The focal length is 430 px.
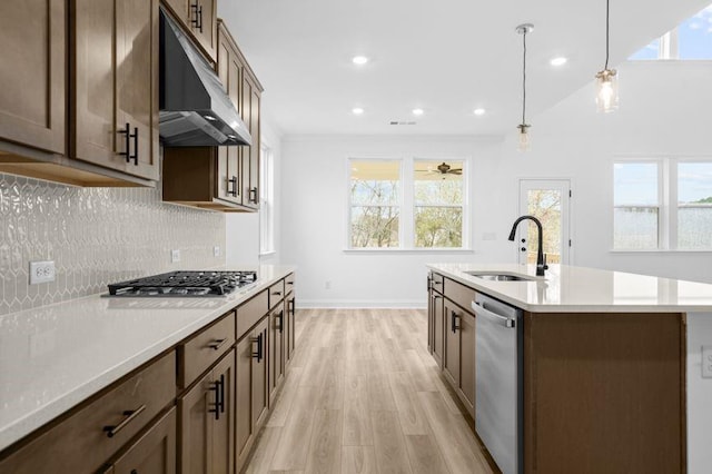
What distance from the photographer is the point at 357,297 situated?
6.66 meters

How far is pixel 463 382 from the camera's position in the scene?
104 inches

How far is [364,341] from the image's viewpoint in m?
4.60

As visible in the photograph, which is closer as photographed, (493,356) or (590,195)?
(493,356)

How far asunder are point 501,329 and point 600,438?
531 mm

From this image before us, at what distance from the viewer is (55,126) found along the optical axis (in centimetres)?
109

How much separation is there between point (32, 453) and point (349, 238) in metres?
6.07

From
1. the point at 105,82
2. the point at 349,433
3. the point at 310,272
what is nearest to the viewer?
the point at 105,82

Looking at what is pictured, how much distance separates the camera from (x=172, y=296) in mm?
1696

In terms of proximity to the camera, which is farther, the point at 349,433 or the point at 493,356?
the point at 349,433

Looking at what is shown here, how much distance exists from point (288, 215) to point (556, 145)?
4368 millimetres

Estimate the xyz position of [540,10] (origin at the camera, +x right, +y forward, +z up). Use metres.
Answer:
(1.28, 2.98, 1.58)

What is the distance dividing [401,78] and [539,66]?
128cm

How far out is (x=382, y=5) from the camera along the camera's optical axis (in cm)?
292

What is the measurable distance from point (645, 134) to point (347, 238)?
5.05 m

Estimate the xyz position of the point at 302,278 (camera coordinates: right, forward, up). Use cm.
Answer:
(-84, 663, -65)

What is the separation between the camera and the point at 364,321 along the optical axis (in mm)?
5660

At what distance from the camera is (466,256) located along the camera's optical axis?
22.0 ft

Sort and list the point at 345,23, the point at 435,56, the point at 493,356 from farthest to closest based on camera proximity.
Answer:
the point at 435,56 > the point at 345,23 > the point at 493,356

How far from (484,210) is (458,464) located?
5.03 m

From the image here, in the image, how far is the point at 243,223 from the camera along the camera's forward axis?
4469 millimetres

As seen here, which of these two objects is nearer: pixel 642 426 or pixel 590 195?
pixel 642 426

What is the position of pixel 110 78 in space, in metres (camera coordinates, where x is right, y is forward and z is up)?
(-0.77, 1.35, 0.50)
